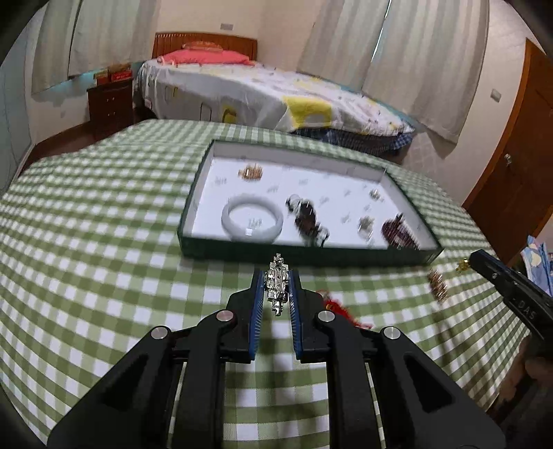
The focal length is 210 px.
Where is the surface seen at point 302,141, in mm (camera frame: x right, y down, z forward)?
(64, -206, 513)

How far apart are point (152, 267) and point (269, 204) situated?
0.152 meters

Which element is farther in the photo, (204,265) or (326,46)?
(326,46)

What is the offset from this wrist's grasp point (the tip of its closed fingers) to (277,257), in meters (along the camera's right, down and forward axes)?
(0.000, -0.011, 0.014)

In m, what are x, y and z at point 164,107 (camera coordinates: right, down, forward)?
(-0.731, -0.748, 1.093)

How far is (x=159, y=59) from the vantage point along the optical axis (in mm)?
1356

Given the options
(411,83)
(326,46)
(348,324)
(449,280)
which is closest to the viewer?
(348,324)

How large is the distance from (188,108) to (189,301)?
0.996m

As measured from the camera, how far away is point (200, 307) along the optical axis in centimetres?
15.7

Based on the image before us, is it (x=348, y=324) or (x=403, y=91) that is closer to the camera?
(x=348, y=324)

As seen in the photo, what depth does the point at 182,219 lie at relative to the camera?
0.180 metres

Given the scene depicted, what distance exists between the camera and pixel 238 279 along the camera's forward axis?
0.186 m

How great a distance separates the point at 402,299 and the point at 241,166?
29.4 centimetres

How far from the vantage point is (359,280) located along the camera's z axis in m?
0.213

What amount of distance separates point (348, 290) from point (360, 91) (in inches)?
77.37

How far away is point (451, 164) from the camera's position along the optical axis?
1.233 metres

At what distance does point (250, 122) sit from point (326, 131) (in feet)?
0.857

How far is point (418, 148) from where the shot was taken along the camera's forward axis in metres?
1.398

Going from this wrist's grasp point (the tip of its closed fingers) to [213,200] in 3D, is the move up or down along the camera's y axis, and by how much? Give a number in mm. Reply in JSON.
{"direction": "up", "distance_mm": 62}

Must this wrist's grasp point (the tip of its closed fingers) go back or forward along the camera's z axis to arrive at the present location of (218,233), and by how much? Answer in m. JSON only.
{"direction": "forward", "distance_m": 0.088}

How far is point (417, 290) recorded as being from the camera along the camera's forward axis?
0.215 metres

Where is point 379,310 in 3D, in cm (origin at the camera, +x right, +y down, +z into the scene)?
(10.5, 9.0, 18.8)

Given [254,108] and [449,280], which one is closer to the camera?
[449,280]

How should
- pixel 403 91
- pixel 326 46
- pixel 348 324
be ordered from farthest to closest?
pixel 326 46, pixel 403 91, pixel 348 324

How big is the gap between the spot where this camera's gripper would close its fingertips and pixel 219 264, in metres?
0.082

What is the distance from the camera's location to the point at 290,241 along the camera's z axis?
9.10 inches

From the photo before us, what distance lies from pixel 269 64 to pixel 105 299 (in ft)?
9.470
